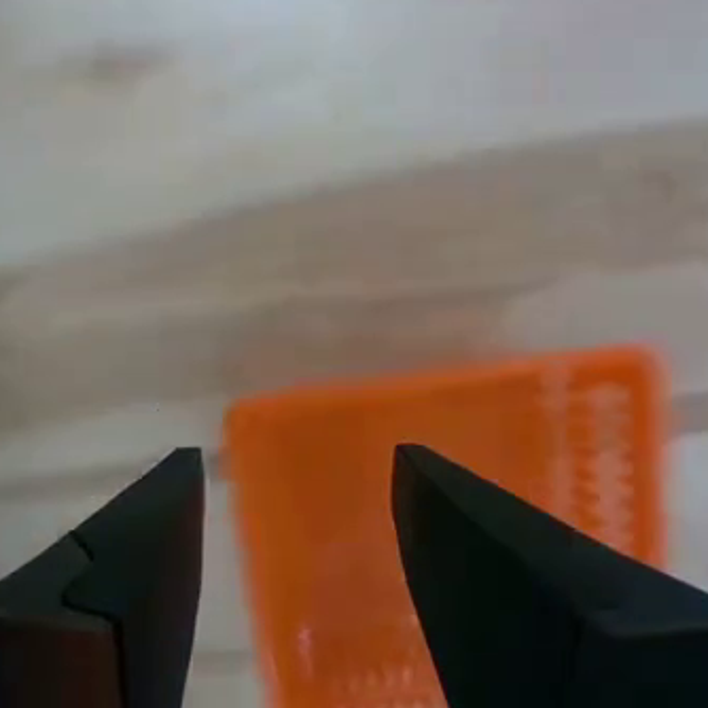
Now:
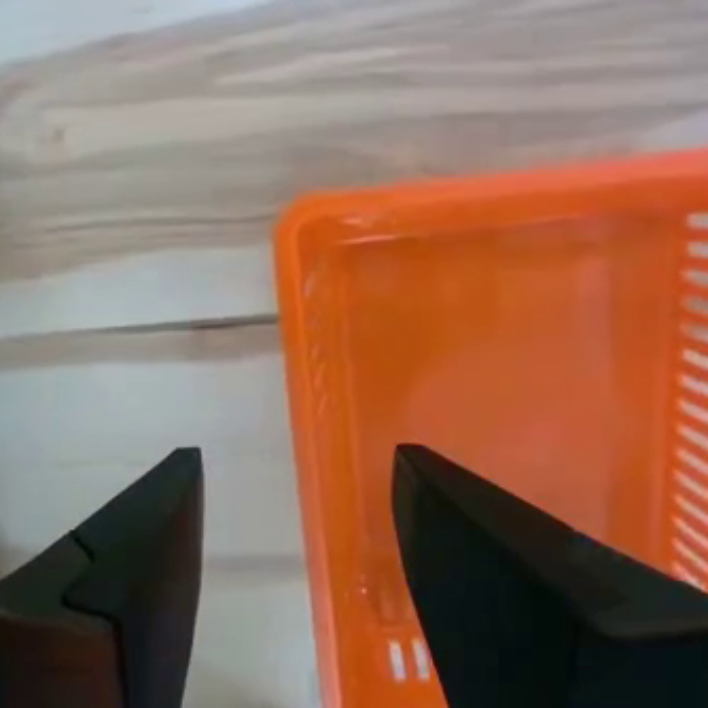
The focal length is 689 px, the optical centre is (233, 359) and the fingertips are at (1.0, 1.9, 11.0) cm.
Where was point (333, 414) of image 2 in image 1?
[274, 542]
